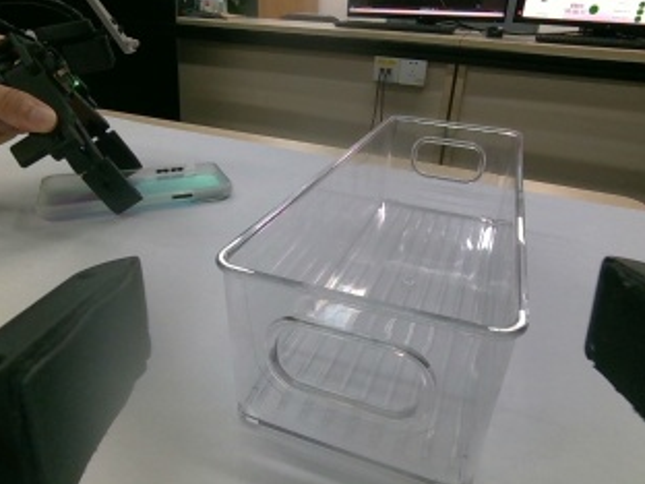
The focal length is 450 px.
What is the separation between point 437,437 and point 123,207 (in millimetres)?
277

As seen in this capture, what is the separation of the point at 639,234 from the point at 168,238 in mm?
360

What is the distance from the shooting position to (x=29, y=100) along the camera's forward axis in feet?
0.94

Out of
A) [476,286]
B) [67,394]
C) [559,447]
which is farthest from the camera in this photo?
[476,286]

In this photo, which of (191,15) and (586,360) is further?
(191,15)

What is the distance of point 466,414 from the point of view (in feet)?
0.46

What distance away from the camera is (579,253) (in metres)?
0.32

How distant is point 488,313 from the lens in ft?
0.80

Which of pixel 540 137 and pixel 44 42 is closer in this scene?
pixel 44 42

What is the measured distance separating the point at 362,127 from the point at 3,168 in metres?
1.28

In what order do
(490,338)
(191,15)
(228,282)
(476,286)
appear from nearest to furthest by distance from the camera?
1. (490,338)
2. (228,282)
3. (476,286)
4. (191,15)

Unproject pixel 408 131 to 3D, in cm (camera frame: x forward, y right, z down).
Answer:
(35.4, 6.8, -8.7)

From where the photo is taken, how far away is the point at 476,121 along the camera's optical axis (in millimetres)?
1469

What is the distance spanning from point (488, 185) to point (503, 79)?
121.9 cm

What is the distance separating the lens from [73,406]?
0.06 m

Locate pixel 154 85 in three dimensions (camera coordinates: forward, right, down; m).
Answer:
(1.404, -0.527, -0.489)

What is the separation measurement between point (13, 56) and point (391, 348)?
31.2 centimetres

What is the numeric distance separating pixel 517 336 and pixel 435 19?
6.017ft

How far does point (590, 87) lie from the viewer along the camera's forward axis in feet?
4.32

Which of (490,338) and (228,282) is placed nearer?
(490,338)

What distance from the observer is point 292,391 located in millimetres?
169

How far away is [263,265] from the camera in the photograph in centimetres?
18.7

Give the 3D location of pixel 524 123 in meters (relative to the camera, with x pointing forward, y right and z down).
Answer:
(1.421, 0.643, -0.379)
